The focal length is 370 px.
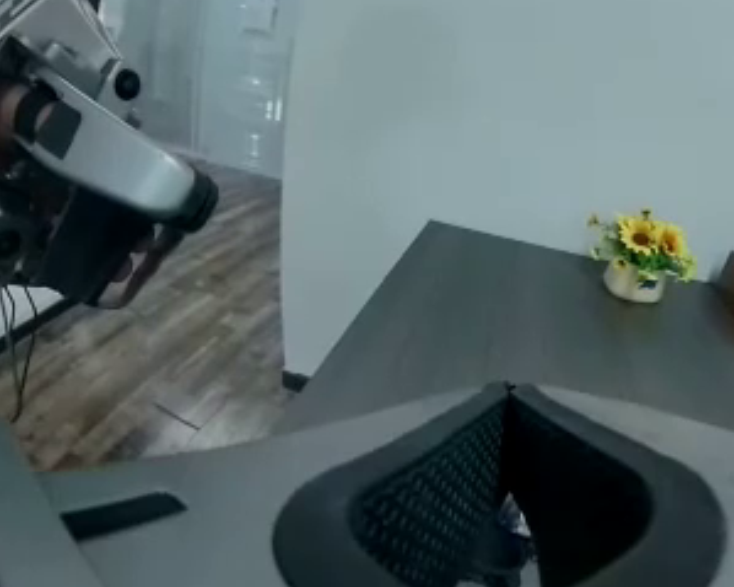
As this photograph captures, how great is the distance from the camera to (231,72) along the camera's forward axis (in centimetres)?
282.0

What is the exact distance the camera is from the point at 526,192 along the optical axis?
755 mm

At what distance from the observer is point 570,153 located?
26.41 inches

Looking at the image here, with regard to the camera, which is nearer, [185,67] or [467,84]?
[467,84]

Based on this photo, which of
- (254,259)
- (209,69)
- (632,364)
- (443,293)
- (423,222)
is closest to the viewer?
(632,364)

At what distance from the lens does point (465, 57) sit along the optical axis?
2.171 feet

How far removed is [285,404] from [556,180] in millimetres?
1098

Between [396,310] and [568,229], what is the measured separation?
47.4cm

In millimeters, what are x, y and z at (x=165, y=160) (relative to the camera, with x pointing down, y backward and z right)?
(-46, -140, -80)

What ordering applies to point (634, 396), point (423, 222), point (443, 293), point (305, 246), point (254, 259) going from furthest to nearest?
point (254, 259), point (305, 246), point (423, 222), point (443, 293), point (634, 396)

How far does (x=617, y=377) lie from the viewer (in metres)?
0.461

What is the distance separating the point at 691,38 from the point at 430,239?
28.69 inches

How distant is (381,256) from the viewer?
0.984m

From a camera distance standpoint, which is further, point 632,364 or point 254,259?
point 254,259

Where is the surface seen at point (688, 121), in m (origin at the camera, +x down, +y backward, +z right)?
(-0.344, -0.523, 0.663)

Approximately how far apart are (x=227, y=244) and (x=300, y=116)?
1.408 m

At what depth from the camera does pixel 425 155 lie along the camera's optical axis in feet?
2.642

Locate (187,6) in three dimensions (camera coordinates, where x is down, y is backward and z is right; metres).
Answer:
(-2.287, -2.711, -1.761)

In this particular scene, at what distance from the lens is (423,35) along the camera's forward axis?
67.4 centimetres

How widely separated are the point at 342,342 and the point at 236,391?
966 millimetres

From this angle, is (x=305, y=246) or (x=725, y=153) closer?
(x=725, y=153)

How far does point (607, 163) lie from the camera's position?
0.647m

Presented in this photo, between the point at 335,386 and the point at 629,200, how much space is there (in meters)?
0.711
